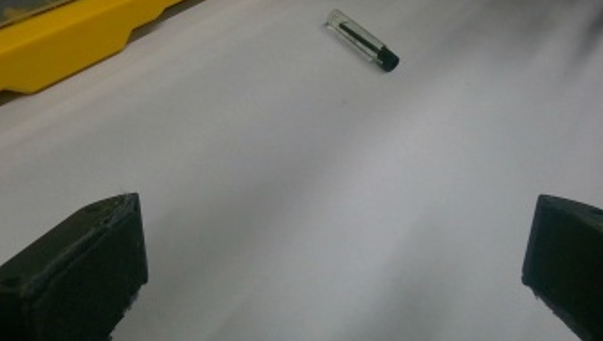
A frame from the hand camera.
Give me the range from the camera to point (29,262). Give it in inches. Looks like 2.4 in.
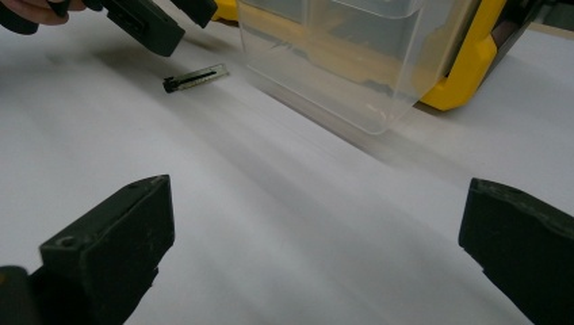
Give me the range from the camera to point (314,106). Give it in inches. Looks like 8.6 in.
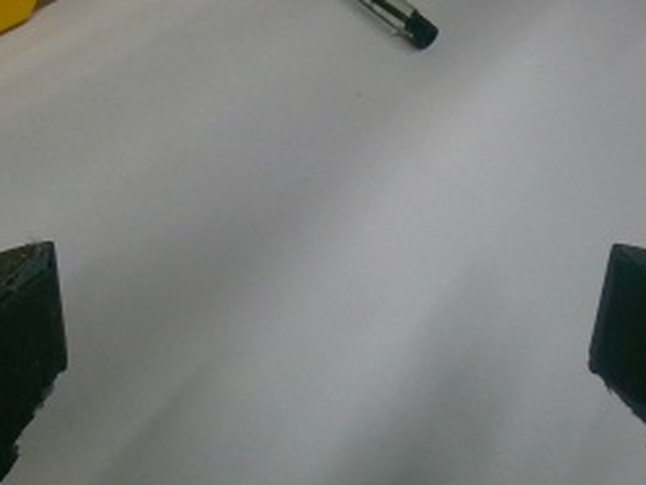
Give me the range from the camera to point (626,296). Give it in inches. Looks like 3.6 in.
